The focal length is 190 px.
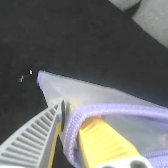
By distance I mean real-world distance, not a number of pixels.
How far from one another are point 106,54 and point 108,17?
89 millimetres

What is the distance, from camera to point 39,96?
0.288m

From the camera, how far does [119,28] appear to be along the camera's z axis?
0.387 m

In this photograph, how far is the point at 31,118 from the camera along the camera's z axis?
0.273 meters

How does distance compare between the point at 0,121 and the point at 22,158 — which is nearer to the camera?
the point at 22,158

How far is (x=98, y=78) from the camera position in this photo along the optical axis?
330 millimetres

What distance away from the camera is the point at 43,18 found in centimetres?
34.2

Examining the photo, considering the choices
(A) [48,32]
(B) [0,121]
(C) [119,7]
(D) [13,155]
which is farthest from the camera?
(C) [119,7]

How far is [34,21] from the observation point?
334 millimetres

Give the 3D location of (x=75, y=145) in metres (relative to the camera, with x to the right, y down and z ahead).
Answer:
(-0.005, 0.035, 0.109)

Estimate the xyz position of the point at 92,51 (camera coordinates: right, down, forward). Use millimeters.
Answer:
(15, -60, 347)

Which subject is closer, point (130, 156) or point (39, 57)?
point (130, 156)

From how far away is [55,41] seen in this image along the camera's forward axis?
33.2 centimetres

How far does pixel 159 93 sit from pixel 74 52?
0.175 m

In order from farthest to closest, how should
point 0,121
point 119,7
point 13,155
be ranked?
point 119,7 > point 0,121 > point 13,155

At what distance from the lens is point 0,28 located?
309 mm

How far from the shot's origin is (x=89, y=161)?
0.282 feet

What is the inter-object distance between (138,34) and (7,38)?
25.6 centimetres

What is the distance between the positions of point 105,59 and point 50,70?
10.4cm

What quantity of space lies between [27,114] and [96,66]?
142 mm

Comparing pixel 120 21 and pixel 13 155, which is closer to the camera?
pixel 13 155

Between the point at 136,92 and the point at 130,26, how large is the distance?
0.146 metres

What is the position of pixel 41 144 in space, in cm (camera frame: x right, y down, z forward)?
(-2.0, 2.9, 9.3)
